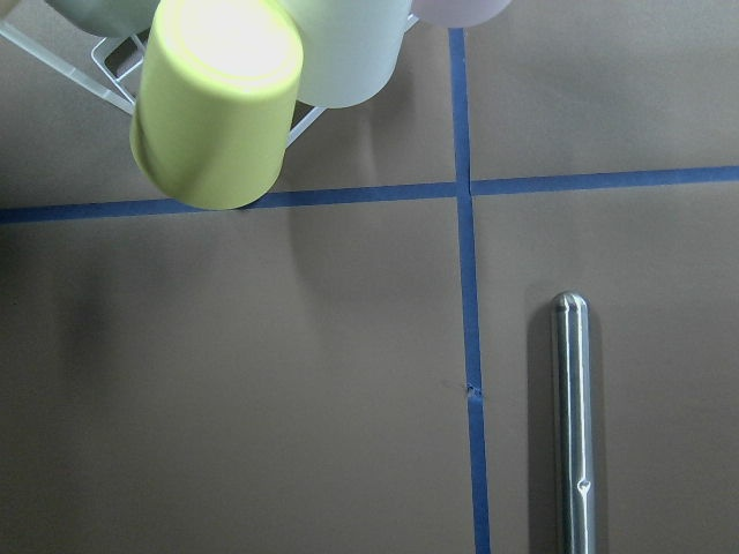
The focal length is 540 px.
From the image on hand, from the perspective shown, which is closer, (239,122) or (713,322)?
(239,122)

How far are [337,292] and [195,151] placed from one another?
15.3 cm

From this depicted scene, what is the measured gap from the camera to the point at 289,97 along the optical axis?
218mm

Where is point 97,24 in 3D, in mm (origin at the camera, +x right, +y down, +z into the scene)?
(-141, -133, 277)

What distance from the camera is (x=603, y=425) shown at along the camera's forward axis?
1.147 ft

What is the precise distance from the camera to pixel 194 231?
0.356 meters

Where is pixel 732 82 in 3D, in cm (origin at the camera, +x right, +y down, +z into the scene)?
(23.4, -12.8, 34.4)

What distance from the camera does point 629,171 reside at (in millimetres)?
347

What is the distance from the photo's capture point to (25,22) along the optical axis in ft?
1.177

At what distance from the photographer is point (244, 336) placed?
1.168ft

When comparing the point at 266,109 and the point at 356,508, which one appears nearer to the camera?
the point at 266,109

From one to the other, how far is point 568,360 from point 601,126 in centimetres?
15.3

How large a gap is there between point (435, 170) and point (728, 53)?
0.664ft

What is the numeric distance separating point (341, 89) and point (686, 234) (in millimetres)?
245

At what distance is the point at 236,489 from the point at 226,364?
8.4 cm

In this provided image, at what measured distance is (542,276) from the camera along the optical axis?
350 mm

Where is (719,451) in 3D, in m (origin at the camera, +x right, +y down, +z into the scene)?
(0.227, 0.112, 0.347)

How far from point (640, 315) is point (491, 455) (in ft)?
0.435

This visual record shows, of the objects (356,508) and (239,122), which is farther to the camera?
(356,508)

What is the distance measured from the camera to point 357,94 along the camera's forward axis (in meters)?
0.260

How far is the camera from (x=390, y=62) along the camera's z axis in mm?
256
